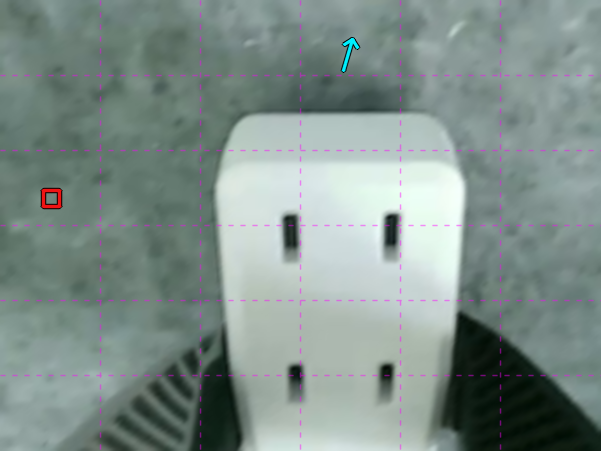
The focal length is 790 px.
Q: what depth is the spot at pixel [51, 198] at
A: The camera sees the spot at pixel [51, 198] at a depth of 4.6 inches.
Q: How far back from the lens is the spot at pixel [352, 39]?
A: The estimated depth of the spot at pixel [352, 39] from the camera is 4.3 inches.
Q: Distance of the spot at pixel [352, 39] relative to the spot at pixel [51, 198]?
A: From the spot at pixel [51, 198] to the spot at pixel [352, 39] it is 1.9 inches.
